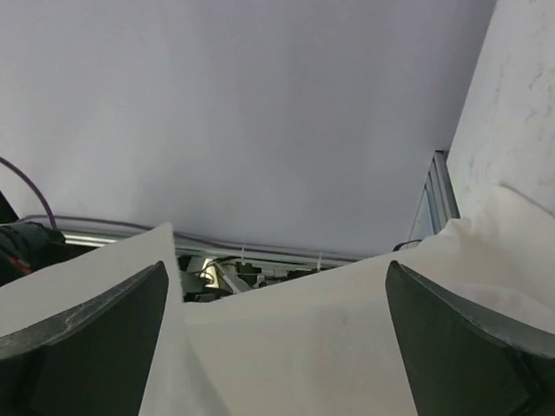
From the camera's viewpoint, the closer of the surface at <60, 142> and the surface at <277, 243> is the surface at <60, 142>.
Measured from the camera, the surface at <282, 225> sits behind the surface at <109, 317> by 735 millimetres.
The distance between the camera and the surface at <542, 40> comes out to 330 millimetres.
From the lens, the surface at <523, 114> is about 353 millimetres away.
The actual distance between the surface at <277, 243> and the surface at <60, 142> is close to 478 millimetres.
The camera is separated from the surface at <449, 244> by 372 millimetres.
The surface at <449, 244> and the surface at <542, 40> sit about 192 millimetres from each other.
